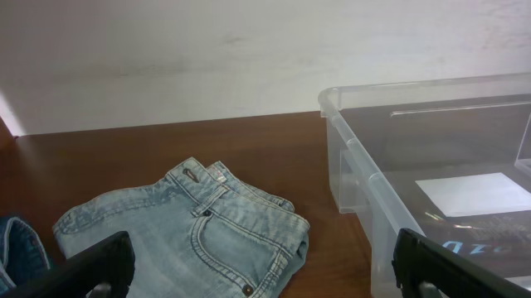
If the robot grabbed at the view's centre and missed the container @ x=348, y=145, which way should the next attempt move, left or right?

right

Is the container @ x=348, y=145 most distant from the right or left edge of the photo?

left

